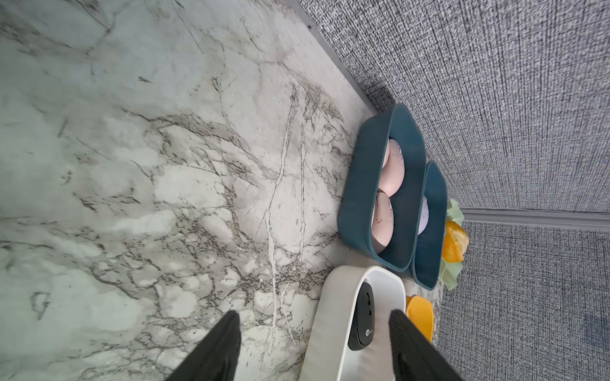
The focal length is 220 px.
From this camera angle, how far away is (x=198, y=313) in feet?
0.664

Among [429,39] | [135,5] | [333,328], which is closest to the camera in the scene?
[135,5]

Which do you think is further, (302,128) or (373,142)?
(373,142)

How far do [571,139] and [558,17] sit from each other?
26.3 centimetres

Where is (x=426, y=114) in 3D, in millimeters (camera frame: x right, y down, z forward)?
(245, -144, 446)

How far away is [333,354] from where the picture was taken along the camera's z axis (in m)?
0.254

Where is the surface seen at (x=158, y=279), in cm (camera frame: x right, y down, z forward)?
(-11.8, 6.7, 18.3)

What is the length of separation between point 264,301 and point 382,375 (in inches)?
9.30

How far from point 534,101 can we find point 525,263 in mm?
541

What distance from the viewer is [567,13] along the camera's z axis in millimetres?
254

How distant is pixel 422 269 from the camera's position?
0.492m

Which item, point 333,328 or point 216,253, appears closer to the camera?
point 216,253

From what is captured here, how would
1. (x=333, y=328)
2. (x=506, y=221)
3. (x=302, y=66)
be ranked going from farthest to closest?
1. (x=506, y=221)
2. (x=302, y=66)
3. (x=333, y=328)

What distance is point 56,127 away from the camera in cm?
14.7

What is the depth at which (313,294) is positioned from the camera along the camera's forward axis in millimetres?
305

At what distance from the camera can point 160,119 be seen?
185 mm

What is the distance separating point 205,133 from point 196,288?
13.2 centimetres

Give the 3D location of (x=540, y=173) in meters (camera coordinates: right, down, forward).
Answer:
(0.556, -0.038, 0.513)

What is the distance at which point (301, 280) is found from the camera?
11.47 inches

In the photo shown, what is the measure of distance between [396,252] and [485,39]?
321mm

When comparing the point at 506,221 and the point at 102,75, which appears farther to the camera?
the point at 506,221

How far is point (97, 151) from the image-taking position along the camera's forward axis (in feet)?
0.523

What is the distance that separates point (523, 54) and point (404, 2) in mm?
182
